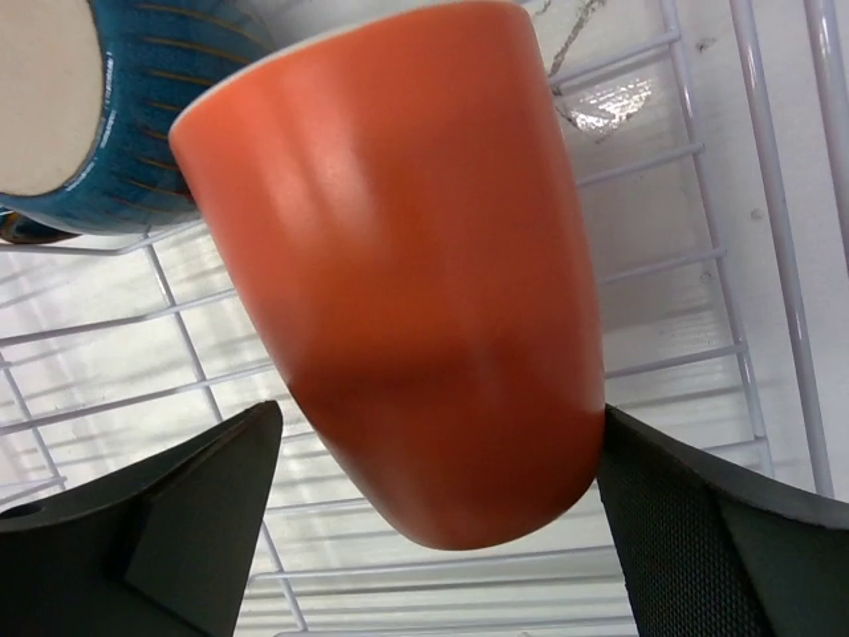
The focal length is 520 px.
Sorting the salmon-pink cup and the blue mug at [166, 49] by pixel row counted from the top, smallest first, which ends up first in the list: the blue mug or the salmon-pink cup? the blue mug
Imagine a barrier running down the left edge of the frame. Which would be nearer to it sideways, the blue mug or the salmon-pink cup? the blue mug
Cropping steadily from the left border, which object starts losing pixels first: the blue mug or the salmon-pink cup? the blue mug
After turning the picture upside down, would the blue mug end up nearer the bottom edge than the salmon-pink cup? yes
